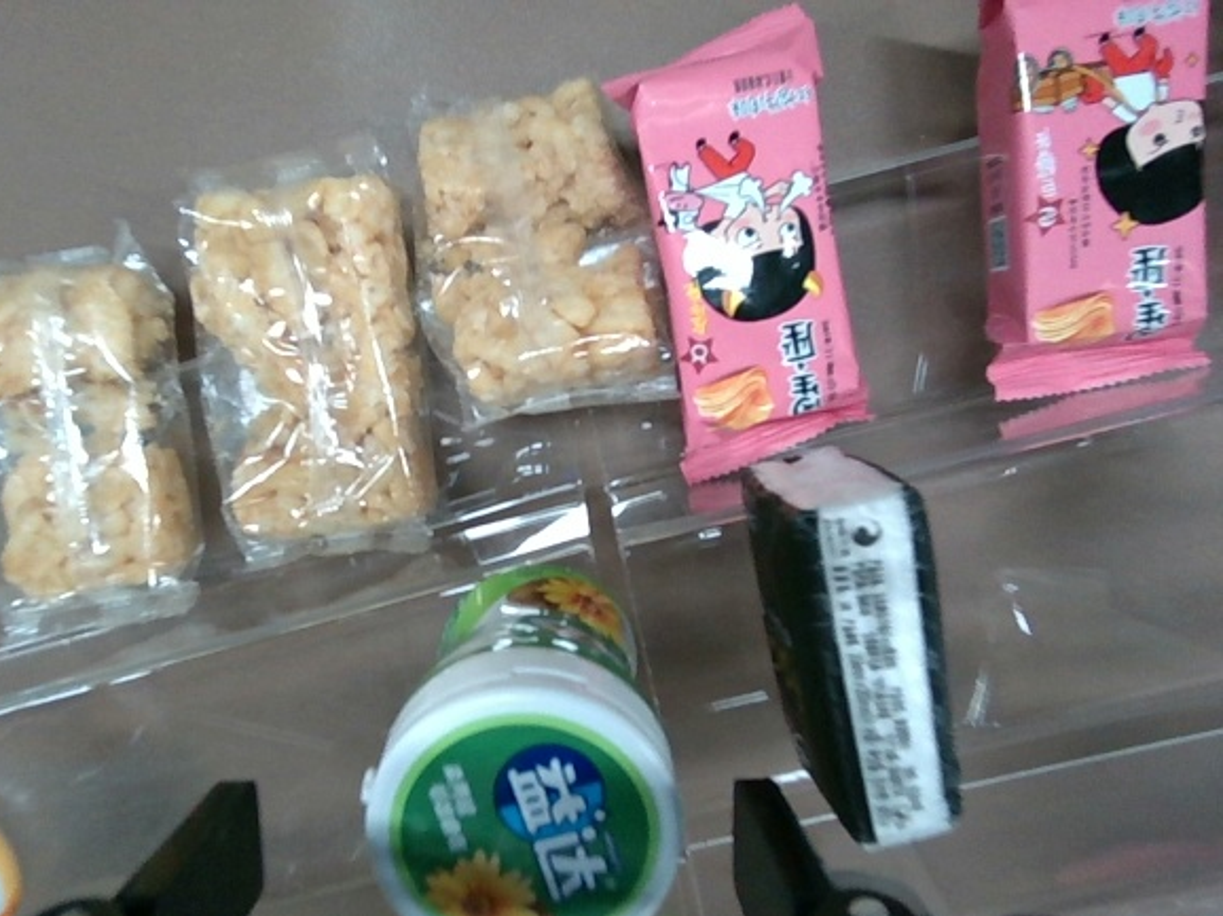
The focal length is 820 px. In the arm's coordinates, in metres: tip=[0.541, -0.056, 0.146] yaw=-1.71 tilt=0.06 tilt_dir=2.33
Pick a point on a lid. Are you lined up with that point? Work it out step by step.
Lid: at (525, 798)
Spot straight below the gripper: (504, 788)
Gap right in the image: about 0.006 m
Gap up in the image: about 0.009 m
Image right, in the arm's axes = (cos(yaw), sin(yaw)) = (cos(-1.71), sin(-1.71)) = (-0.139, -0.990)
Image up, in the arm's axes = (-sin(yaw), cos(yaw)) = (0.990, -0.139)
Move = gap right * image right + gap up * image up = 0.006 * (-0.139, -0.990) + 0.009 * (0.990, -0.139) = (0.008, -0.007) m
Target = tip + move = (0.541, -0.056) + (0.008, -0.007) = (0.549, -0.063) m
Distance to move = sqrt(0.008^2 + (-0.007)^2) = 0.011 m
Lined up (within 0.02 m)? 0.011 < 0.02, so yes
